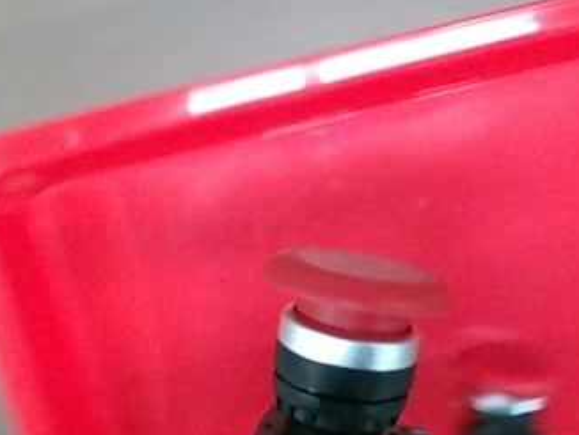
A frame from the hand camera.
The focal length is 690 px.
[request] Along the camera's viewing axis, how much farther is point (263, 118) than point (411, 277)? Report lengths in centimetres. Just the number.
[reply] 14
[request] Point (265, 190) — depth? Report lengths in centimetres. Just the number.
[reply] 30
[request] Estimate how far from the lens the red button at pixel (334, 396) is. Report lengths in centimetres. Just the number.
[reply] 13
